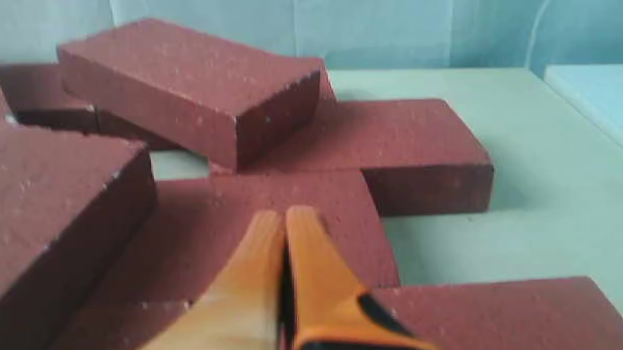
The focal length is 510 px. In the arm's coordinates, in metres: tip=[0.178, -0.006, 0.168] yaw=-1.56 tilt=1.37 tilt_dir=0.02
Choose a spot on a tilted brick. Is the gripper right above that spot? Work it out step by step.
Tilted brick: at (188, 80)
Spot straight below the gripper: below the image
Gap right in the image: about -0.086 m
Gap up in the image: about 0.295 m
Image right, in the arm's axes = (cos(yaw), sin(yaw)) = (cos(-1.56), sin(-1.56)) = (0.011, -1.000)
Image up, in the arm's axes = (-sin(yaw), cos(yaw)) = (1.000, 0.011)
Move = gap right * image right + gap up * image up = -0.086 * (0.011, -1.000) + 0.295 * (1.000, 0.011) = (0.294, 0.089) m
New position = tip + move = (0.178, -0.006) + (0.294, 0.089) = (0.472, 0.083) m
Length of the move = sqrt(0.294^2 + 0.089^2) = 0.307 m
Lined up (within 0.02 m)? 0.307 >= 0.02, so no
